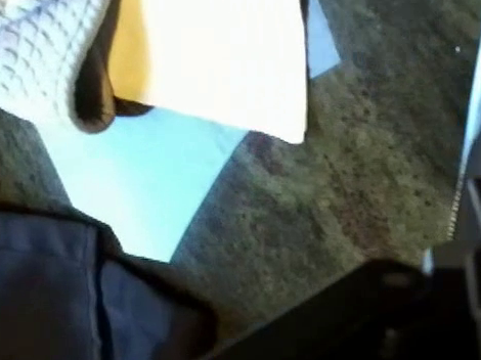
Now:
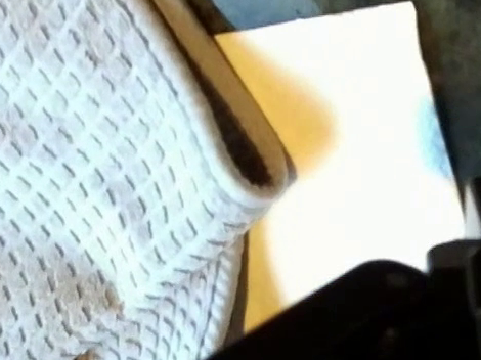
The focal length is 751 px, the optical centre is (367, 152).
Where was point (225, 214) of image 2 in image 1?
out of view
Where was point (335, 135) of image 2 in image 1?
out of view
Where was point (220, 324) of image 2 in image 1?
[88, 33]
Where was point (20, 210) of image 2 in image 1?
out of view
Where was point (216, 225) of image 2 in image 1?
out of view
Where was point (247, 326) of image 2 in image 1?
[113, 51]
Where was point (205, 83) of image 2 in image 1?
out of view
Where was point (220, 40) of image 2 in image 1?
out of view
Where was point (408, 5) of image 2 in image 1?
out of view
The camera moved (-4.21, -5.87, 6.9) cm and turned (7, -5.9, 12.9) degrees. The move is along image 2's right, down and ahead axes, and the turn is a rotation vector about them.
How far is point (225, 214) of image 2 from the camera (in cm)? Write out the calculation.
Match in image 1: out of view, so can't triangulate
Estimated depth ≈ 27.7 cm
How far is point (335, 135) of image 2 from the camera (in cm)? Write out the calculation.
Match in image 1: out of view, so can't triangulate
Estimated depth ≈ 27.6 cm
